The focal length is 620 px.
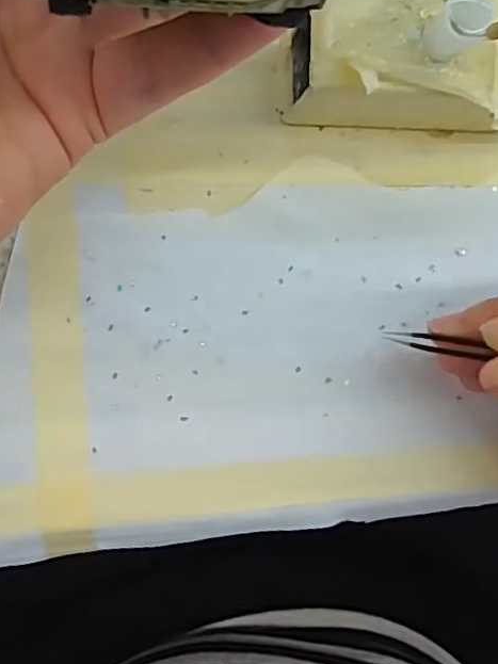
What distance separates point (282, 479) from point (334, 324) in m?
0.052

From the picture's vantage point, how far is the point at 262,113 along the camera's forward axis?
20.1 cm

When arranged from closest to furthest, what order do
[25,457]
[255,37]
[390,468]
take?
[255,37] → [25,457] → [390,468]

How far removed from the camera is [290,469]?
20.3 cm

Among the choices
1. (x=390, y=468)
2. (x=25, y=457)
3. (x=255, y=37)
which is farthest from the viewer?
(x=390, y=468)

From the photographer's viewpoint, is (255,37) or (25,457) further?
(25,457)

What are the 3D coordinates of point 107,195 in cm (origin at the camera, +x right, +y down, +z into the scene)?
(-4.5, -4.3, 19.3)

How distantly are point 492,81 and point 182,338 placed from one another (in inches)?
4.74

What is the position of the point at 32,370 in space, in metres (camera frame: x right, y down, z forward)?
(-0.065, 0.011, 0.188)

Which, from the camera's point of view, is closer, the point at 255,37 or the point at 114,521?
the point at 255,37

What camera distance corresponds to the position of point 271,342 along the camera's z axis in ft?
0.661

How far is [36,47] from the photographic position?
13.8 centimetres

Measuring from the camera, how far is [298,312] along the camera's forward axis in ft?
0.665

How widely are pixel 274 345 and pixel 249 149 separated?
0.065 meters

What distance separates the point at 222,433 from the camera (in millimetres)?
199

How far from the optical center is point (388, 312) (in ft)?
0.680

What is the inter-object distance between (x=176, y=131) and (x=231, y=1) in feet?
0.365

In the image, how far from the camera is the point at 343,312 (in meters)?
0.204

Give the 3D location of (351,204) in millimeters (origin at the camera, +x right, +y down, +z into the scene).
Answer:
(34, -42, 204)

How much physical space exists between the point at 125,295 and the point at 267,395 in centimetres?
5.5

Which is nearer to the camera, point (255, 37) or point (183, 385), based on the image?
point (255, 37)

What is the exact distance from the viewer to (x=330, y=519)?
0.207 meters

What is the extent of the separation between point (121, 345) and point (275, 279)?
0.175 feet
